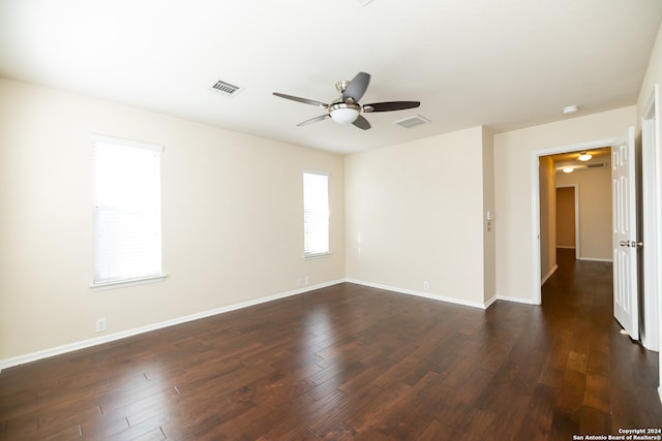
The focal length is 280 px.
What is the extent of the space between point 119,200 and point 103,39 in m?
1.83

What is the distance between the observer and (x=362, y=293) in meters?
5.23

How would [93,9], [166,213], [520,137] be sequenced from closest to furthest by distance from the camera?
1. [93,9]
2. [166,213]
3. [520,137]

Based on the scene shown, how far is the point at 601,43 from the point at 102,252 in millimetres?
5210

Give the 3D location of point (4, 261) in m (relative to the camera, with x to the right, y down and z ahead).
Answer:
(-3.11, 0.39, 2.71)

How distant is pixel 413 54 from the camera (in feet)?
7.83

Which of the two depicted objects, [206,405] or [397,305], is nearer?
[206,405]

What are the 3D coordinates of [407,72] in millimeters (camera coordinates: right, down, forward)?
(719, -1399, 2682)

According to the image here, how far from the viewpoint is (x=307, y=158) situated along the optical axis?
5.50 meters

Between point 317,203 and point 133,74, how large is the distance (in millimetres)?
3605

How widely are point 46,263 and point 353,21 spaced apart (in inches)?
146

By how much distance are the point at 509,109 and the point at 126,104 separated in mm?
4733

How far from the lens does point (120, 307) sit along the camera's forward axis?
3.36 m

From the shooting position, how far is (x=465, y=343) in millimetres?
3107

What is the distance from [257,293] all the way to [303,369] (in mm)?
2294

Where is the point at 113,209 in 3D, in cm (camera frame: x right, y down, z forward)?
(-256, -13, 333)

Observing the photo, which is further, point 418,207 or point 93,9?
point 418,207

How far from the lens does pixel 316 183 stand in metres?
5.74

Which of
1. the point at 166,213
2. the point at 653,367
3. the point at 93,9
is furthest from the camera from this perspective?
the point at 166,213

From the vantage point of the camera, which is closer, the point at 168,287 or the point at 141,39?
the point at 141,39

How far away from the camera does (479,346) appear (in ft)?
9.92

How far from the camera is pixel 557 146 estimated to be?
417cm

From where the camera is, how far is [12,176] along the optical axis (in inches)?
109
